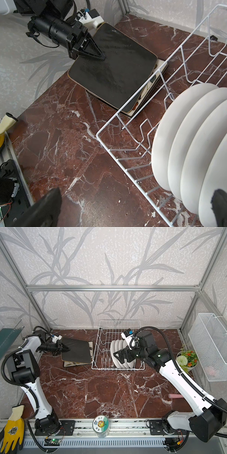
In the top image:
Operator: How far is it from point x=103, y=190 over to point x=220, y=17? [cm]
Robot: ~58.7 cm
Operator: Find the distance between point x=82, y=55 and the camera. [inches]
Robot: ~17.7 in
